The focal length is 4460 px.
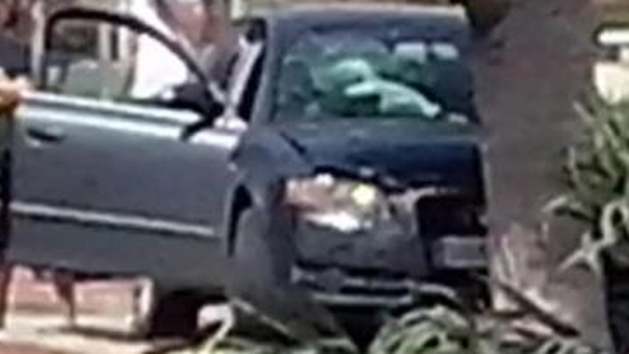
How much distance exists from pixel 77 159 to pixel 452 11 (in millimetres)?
1800

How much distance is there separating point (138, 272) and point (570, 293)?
3336mm

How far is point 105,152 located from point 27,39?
907 cm

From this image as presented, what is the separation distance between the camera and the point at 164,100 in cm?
2014

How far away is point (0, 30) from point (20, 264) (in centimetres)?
1043

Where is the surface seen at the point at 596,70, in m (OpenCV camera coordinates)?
(1.14, -0.43, 18.03)

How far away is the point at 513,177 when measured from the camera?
17.2m

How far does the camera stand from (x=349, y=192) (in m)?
18.0

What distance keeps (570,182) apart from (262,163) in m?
1.91

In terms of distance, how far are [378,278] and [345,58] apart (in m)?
1.59

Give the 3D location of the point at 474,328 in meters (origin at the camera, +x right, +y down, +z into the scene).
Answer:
(0.61, 0.58, 16.99)

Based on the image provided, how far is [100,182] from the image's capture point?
1976 centimetres

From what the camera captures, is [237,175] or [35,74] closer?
[237,175]

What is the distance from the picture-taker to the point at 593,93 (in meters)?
17.1

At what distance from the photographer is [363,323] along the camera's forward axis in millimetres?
18070

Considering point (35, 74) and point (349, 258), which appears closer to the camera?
point (349, 258)

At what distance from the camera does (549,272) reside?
16971mm

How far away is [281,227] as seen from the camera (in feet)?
59.0

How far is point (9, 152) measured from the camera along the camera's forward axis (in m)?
20.4

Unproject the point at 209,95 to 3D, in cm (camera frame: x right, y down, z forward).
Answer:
(-46, -36, 1951)
